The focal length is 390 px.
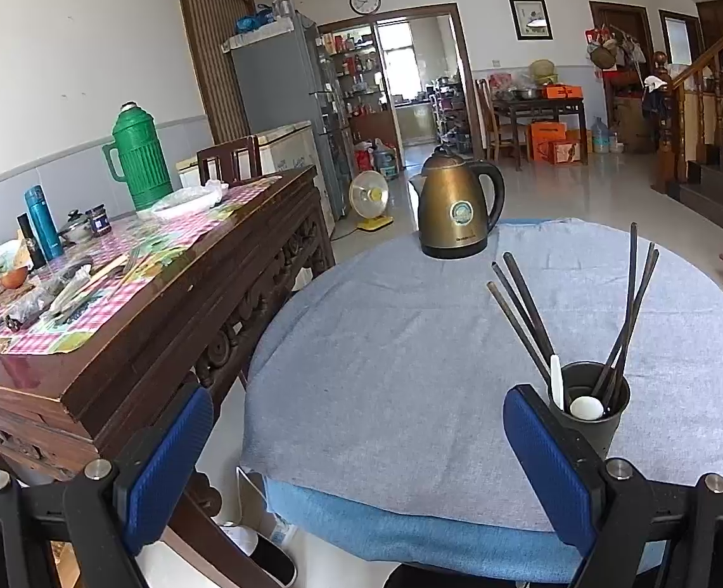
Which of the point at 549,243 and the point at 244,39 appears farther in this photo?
the point at 244,39

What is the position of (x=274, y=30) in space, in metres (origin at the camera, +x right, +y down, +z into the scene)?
(-0.674, -2.045, 2.470)

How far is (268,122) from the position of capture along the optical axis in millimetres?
2858

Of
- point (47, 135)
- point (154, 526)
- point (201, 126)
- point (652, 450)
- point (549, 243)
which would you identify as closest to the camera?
point (154, 526)

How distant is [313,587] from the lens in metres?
0.73

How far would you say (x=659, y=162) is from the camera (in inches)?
97.03

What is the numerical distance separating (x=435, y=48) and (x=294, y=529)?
15.928 ft

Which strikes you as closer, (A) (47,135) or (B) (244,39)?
(A) (47,135)

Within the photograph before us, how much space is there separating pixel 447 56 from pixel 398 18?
0.76 metres

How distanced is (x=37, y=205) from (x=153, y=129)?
0.42 meters

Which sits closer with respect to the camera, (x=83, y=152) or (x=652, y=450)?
(x=652, y=450)

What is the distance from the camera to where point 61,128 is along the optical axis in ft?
3.72

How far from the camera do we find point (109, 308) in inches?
16.51

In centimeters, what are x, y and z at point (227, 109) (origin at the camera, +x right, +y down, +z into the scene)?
(-100.8, -138.8, 258.4)

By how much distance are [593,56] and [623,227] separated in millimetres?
3077

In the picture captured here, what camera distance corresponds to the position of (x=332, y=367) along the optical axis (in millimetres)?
579

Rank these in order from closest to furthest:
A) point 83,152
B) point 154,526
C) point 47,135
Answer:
point 154,526
point 47,135
point 83,152

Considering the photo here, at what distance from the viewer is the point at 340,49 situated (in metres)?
4.02

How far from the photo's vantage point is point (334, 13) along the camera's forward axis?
12.304 feet

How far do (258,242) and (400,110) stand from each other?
174.07 inches

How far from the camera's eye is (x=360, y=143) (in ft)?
13.92

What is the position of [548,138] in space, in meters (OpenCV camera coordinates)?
(2.064, -1.687, 3.684)

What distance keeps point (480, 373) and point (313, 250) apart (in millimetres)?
696
